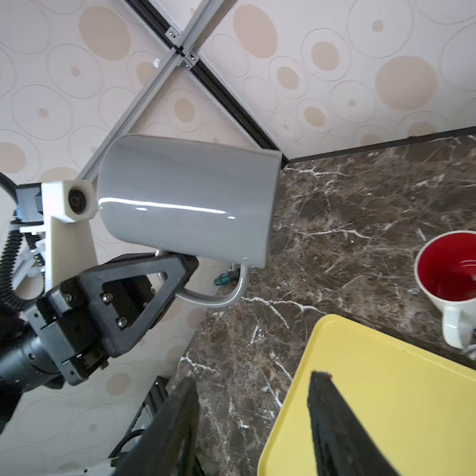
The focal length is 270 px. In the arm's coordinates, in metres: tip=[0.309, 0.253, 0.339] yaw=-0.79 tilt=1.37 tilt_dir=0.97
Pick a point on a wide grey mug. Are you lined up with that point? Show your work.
Wide grey mug: at (187, 195)
Spot straight below the gripper: below the picture
Error right in the picture: about -0.027 m
Error up in the picture: about 0.106 m
Picture right, in the arm's axes = (cos(yaw), sin(yaw)) = (cos(-0.79), sin(-0.79)) = (0.704, -0.710)
Picture up, in the arm's axes = (-sin(yaw), cos(yaw)) = (0.710, 0.704)
Move = error right * picture right + error up * picture up = -0.027 * (0.704, -0.710) + 0.106 * (0.710, 0.704) = (0.056, 0.094) m
Target = tip + move = (0.309, 0.253) + (0.056, 0.094) = (0.365, 0.347) m
Distance to move = sqrt(0.056^2 + 0.094^2) = 0.109 m
Lined up (within 0.02 m)? 0.109 >= 0.02, so no
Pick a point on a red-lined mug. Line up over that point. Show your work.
Red-lined mug: at (465, 276)
Spot straight below the gripper: below the picture
Error right in the picture: about 0.091 m
Error up in the picture: about 0.180 m
Picture right, in the arm's axes = (cos(yaw), sin(yaw)) = (cos(-0.79), sin(-0.79)) = (0.704, -0.710)
Picture up, in the arm's axes = (-sin(yaw), cos(yaw)) = (0.710, 0.704)
Move = error right * picture right + error up * picture up = 0.091 * (0.704, -0.710) + 0.180 * (0.710, 0.704) = (0.192, 0.062) m
Target = tip + move = (0.309, 0.253) + (0.192, 0.062) = (0.501, 0.315) m
Distance to move = sqrt(0.192^2 + 0.062^2) = 0.202 m
Lined up to begin with (within 0.02 m)? 0.202 >= 0.02, so no
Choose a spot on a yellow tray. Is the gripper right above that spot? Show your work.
Yellow tray: at (446, 420)
Spot straight below the gripper: below the picture
Error right in the picture: about -0.004 m
Error up in the picture: about 0.050 m
Picture right, in the arm's axes = (cos(yaw), sin(yaw)) = (cos(-0.79), sin(-0.79)) = (0.704, -0.710)
Picture up, in the arm's axes = (-sin(yaw), cos(yaw)) = (0.710, 0.704)
Move = error right * picture right + error up * picture up = -0.004 * (0.704, -0.710) + 0.050 * (0.710, 0.704) = (0.033, 0.038) m
Target = tip + move = (0.309, 0.253) + (0.033, 0.038) = (0.342, 0.291) m
Distance to move = sqrt(0.033^2 + 0.038^2) = 0.050 m
Lined up (within 0.02 m)? 0.050 >= 0.02, so no
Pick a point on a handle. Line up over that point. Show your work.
Handle: at (457, 328)
Spot straight below the gripper: below the picture
Error right in the picture: about 0.055 m
Error up in the picture: about 0.108 m
Picture right, in the arm's axes = (cos(yaw), sin(yaw)) = (cos(-0.79), sin(-0.79)) = (0.704, -0.710)
Picture up, in the arm's axes = (-sin(yaw), cos(yaw)) = (0.710, 0.704)
Move = error right * picture right + error up * picture up = 0.055 * (0.704, -0.710) + 0.108 * (0.710, 0.704) = (0.115, 0.037) m
Target = tip + move = (0.309, 0.253) + (0.115, 0.037) = (0.424, 0.290) m
Distance to move = sqrt(0.115^2 + 0.037^2) = 0.121 m
Lined up to begin with (within 0.02 m)? 0.121 >= 0.02, so no
